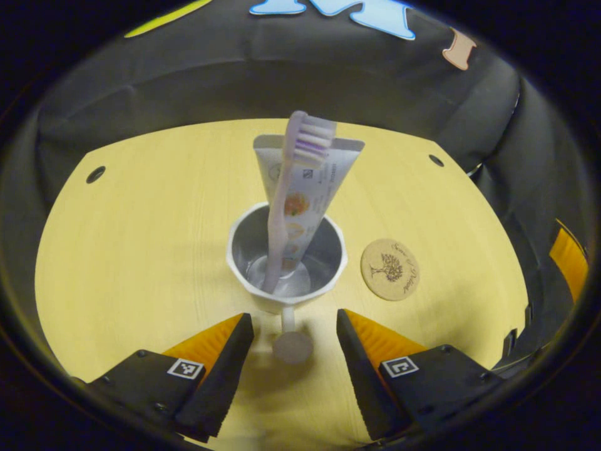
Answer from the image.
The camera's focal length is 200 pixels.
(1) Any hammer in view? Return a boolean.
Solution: False
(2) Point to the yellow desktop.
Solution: (144, 238)
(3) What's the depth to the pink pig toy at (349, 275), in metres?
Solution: No pink pig toy in this image
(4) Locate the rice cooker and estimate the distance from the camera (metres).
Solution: No rice cooker visible
